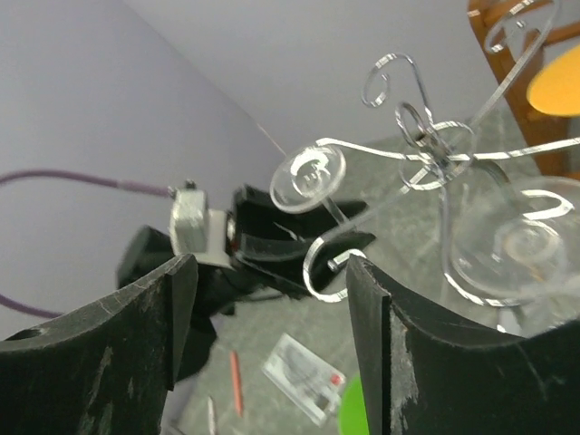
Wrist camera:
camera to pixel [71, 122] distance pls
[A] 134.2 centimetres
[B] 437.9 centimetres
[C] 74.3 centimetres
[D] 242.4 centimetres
C
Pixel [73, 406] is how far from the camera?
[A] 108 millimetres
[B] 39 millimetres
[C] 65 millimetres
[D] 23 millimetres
C
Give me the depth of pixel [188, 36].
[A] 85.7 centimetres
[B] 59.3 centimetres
A
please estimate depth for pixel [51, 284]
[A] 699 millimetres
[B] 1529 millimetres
A
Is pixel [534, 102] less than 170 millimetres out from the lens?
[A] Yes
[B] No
B
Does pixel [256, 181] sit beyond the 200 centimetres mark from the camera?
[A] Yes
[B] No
B
